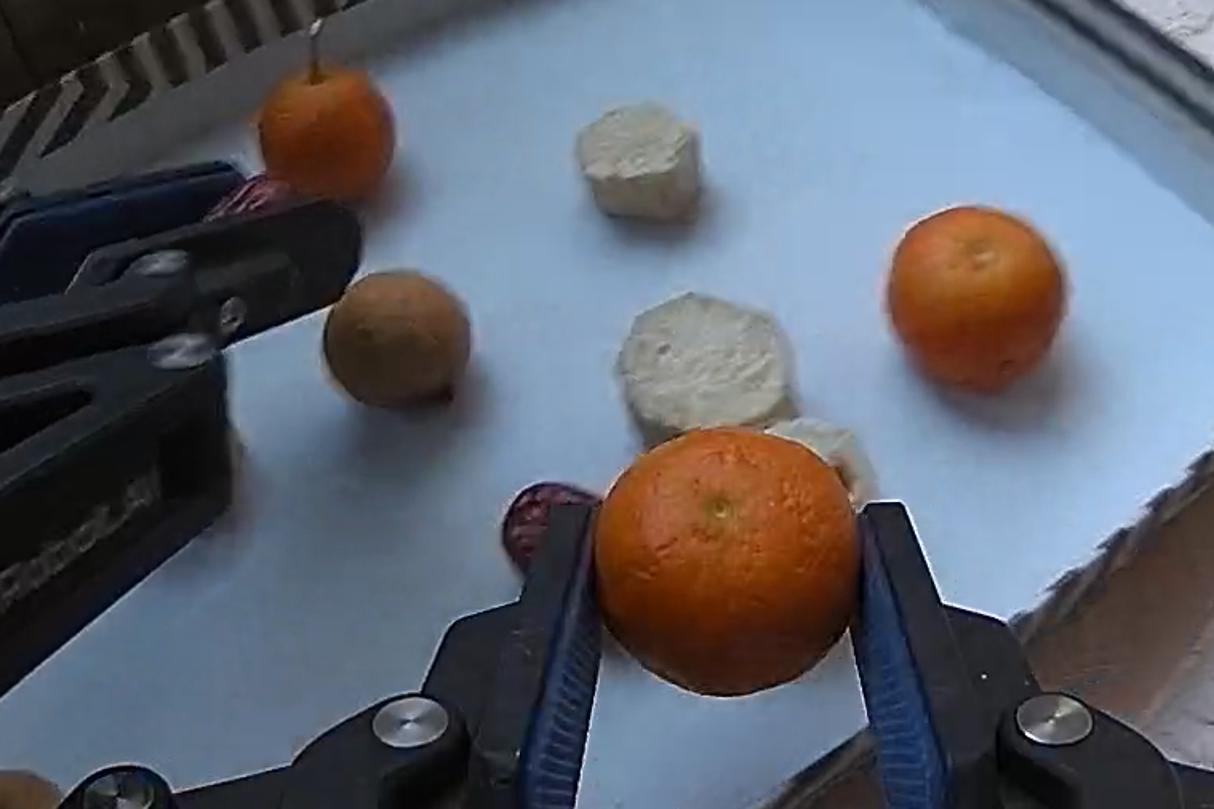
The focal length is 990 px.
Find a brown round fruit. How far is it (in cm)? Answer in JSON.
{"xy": [399, 338], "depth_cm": 17.1}
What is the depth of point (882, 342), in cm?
19.2
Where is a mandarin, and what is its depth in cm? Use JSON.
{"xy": [726, 558], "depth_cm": 10.3}
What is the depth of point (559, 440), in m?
0.181
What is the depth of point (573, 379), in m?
0.190
